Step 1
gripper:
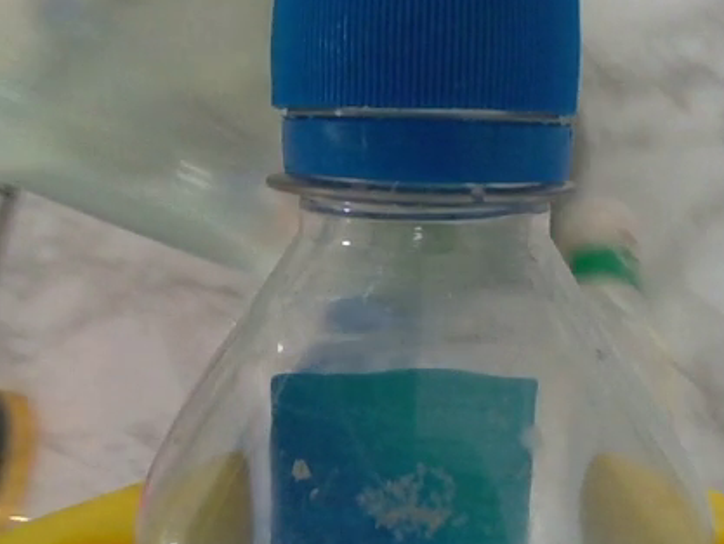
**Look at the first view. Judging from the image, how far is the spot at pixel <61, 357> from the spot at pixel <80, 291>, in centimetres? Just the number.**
6.4

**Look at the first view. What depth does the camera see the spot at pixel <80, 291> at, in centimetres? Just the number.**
67.8

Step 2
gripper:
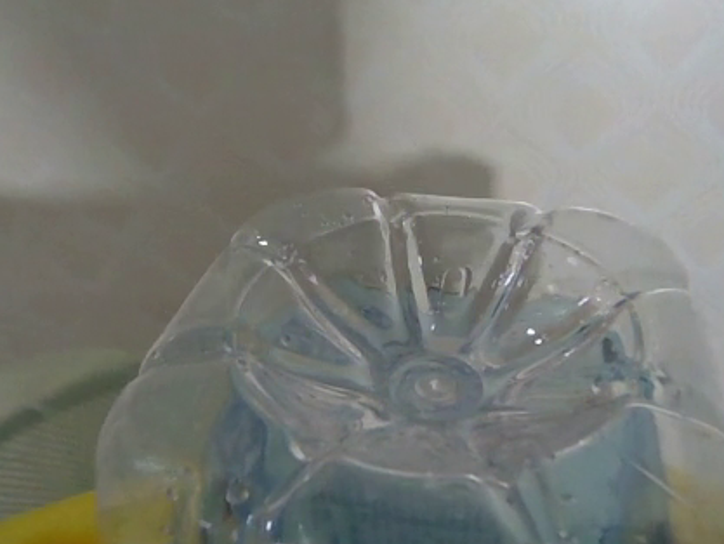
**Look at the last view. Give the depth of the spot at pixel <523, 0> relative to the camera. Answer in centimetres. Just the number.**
24.5

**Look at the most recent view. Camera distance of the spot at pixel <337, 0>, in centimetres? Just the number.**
25.4

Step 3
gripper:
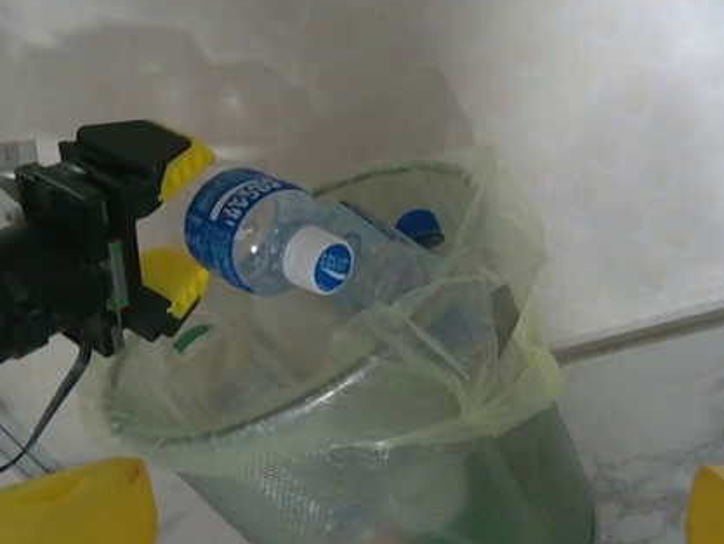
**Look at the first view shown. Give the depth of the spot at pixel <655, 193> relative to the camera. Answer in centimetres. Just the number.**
36.3

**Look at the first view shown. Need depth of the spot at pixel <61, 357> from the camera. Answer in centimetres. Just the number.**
65.8

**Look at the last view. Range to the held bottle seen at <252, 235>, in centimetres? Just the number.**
36.0

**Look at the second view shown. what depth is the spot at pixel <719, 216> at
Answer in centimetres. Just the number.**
30.1

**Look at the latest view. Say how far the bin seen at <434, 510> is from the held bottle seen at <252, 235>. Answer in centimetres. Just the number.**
17.8

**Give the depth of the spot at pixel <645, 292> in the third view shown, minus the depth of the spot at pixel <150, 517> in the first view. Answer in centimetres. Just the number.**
55.1

